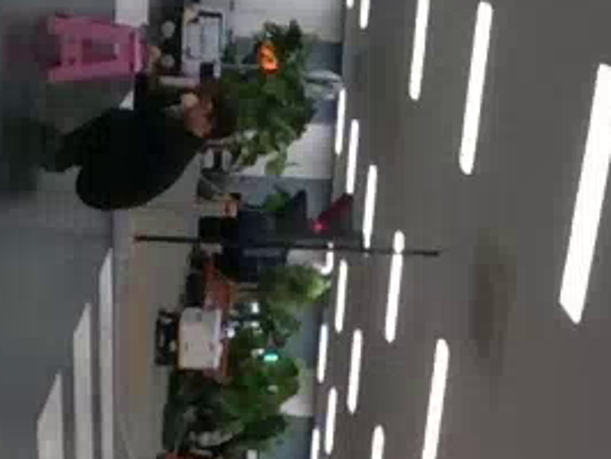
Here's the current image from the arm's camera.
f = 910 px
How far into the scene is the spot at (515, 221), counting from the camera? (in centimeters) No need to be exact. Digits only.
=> 586
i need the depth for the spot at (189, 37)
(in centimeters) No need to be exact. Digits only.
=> 957
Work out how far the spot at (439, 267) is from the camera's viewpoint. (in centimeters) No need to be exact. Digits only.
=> 788
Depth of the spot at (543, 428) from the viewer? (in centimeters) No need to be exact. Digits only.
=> 521
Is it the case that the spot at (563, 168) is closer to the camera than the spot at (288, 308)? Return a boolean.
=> true
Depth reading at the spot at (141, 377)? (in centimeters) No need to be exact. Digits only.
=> 843
